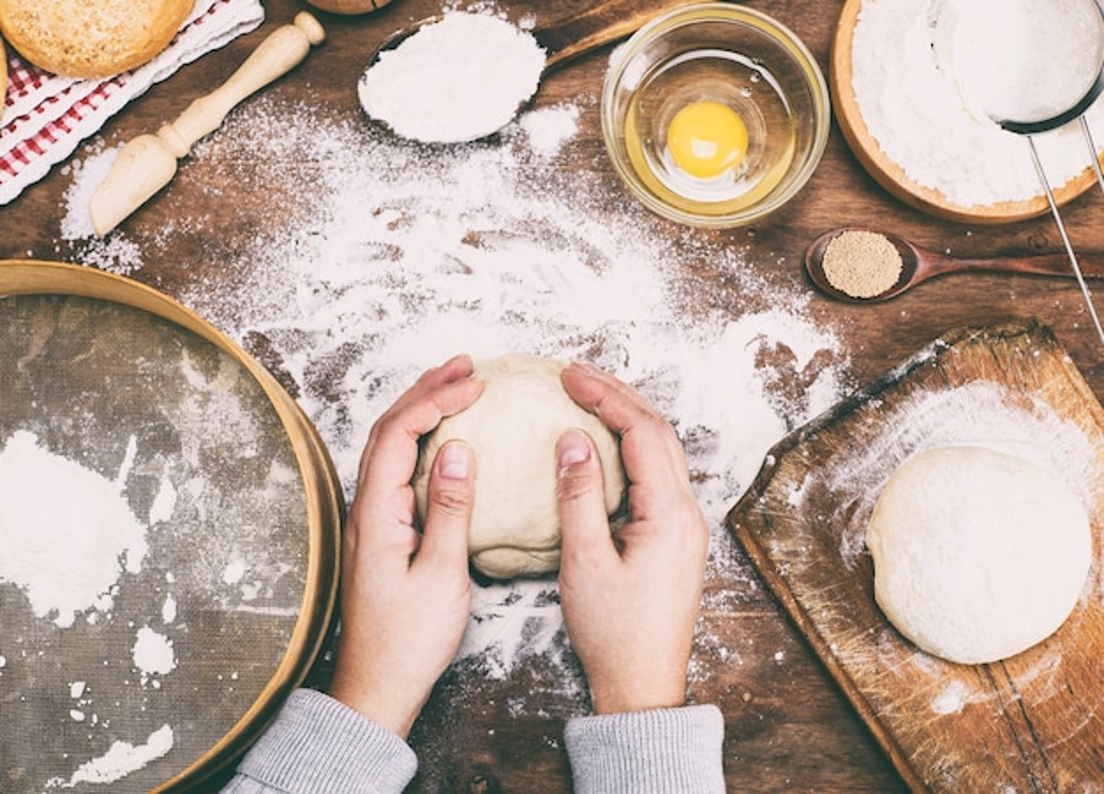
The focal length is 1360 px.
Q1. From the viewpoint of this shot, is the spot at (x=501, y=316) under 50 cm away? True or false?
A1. False

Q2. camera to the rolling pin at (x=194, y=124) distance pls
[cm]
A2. 79.9 cm or so.

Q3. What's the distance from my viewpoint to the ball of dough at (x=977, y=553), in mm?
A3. The ball of dough at (x=977, y=553) sits about 746 mm away.

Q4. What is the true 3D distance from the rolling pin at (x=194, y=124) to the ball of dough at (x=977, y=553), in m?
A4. Approximately 0.511 m.

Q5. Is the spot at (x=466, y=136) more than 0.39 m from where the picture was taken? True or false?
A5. True

